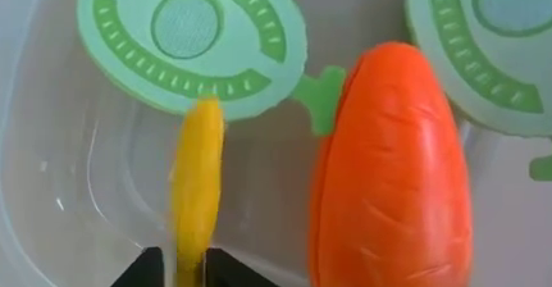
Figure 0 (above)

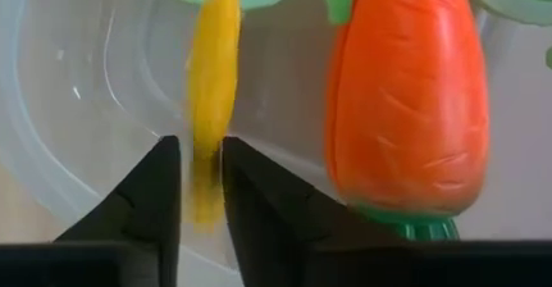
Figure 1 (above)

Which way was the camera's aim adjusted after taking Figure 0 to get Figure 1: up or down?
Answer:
down
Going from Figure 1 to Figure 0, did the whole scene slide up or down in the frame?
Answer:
down
